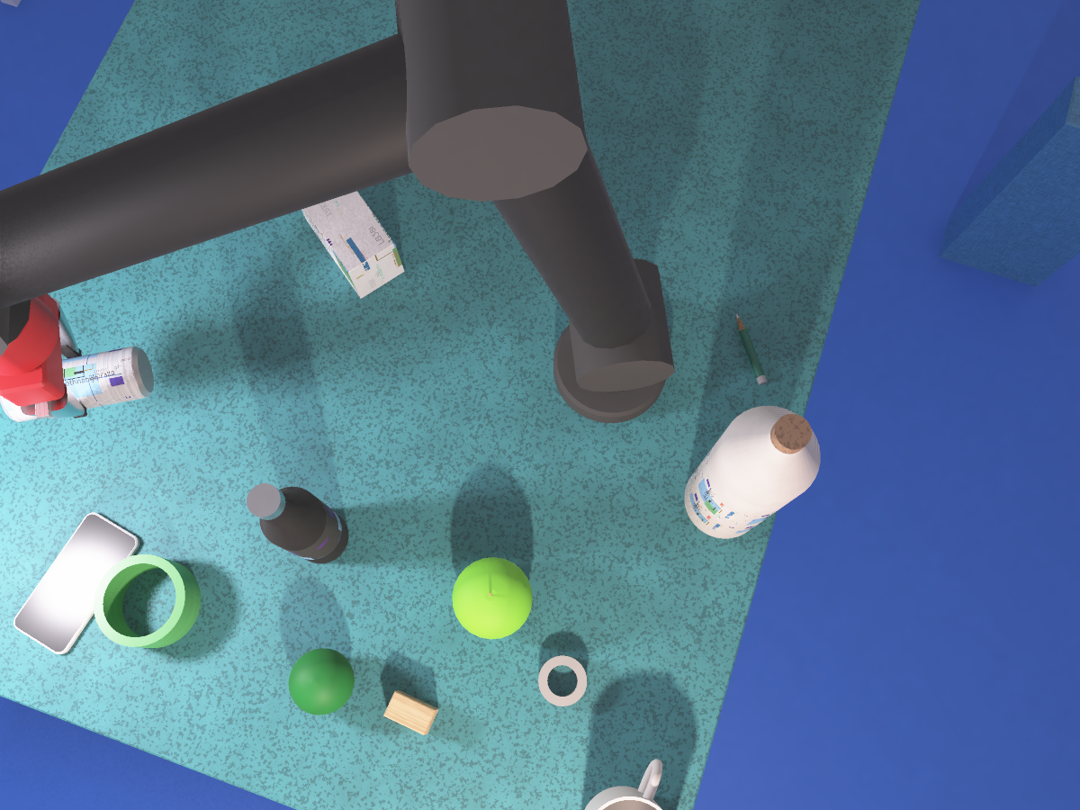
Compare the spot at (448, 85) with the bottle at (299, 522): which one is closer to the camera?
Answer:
The spot at (448, 85)
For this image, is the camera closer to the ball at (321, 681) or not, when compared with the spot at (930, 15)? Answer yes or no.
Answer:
Yes
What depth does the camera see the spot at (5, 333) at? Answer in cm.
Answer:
72.0 centimetres
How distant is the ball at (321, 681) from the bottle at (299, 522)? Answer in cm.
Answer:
17.7 centimetres
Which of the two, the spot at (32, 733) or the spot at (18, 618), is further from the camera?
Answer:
The spot at (32, 733)
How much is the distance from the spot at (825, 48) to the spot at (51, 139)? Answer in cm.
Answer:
180.1 centimetres
